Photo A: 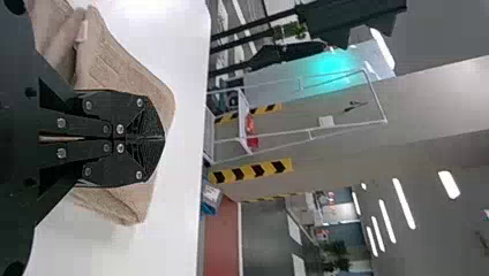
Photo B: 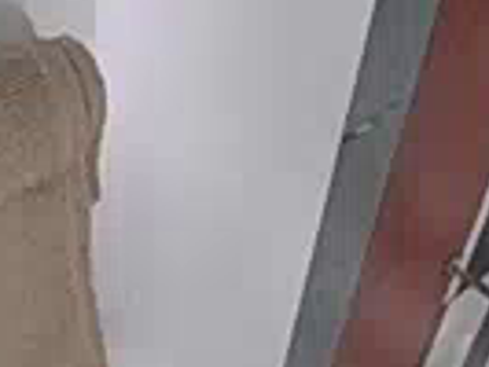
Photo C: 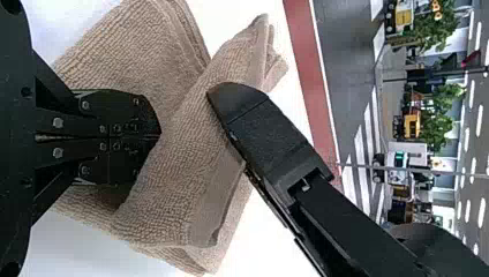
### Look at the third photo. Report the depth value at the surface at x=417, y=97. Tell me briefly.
The camera sees the surface at x=417, y=97 at a depth of 11.23 metres.

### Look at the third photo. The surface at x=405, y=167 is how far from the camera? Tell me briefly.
The range from the camera to the surface at x=405, y=167 is 5.51 metres.

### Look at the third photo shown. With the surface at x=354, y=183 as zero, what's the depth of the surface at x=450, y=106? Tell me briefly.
The front-to-back separation from the surface at x=354, y=183 back to the surface at x=450, y=106 is 6.57 metres.

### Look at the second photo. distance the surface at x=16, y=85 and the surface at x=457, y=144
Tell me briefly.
The distance of the surface at x=16, y=85 from the surface at x=457, y=144 is about 2.79 metres.

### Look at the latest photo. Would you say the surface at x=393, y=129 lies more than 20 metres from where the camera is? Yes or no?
no

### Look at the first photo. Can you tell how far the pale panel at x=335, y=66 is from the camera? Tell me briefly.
Along the camera's viewing axis, the pale panel at x=335, y=66 is 2.56 metres out.

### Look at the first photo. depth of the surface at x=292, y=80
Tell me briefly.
The camera is separated from the surface at x=292, y=80 by 2.40 metres.

